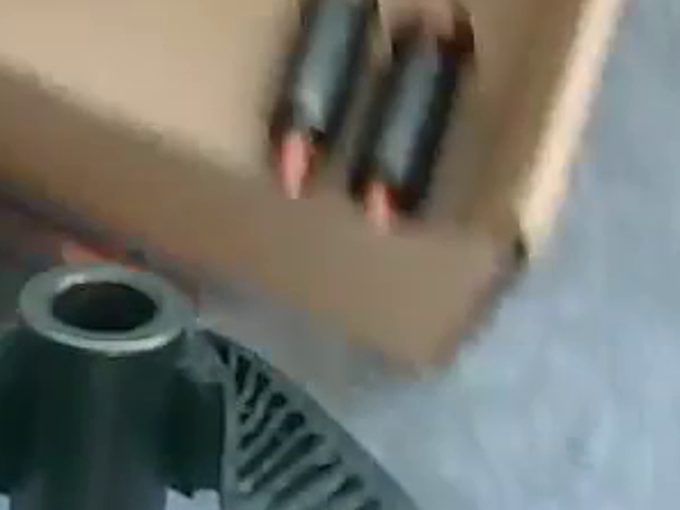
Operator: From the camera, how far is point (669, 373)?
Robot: Close to 254 millimeters.
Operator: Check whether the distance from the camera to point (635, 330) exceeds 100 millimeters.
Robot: Yes
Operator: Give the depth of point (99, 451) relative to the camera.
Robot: About 114 millimeters.
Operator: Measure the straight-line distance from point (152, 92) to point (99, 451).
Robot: roughly 162 millimeters
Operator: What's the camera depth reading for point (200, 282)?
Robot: 244 millimeters.
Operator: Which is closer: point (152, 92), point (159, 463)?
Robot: Looks like point (159, 463).
